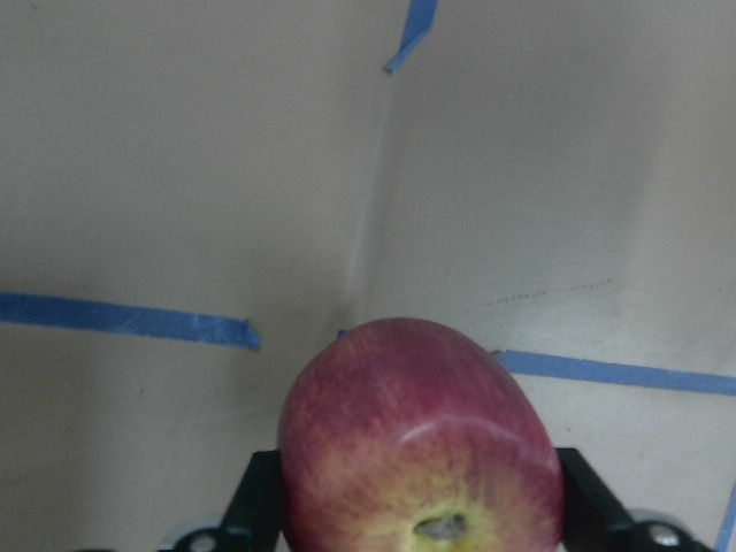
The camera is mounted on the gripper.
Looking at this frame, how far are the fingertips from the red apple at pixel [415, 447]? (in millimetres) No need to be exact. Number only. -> 27
